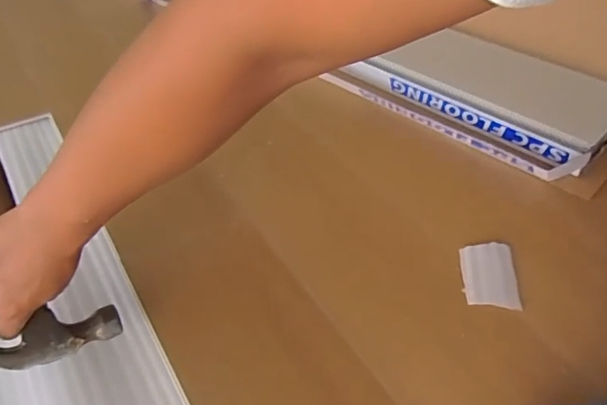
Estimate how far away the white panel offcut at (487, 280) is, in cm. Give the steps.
Edges: (494, 241), (494, 307)
Real size ≈ 7.8 cm
Size in the image = 307 - 241 = 66 px
Focal length ≈ 490 px
Distance = focal length · real size / size in the image = 490 · 7.8 / 66 = 57.9 cm
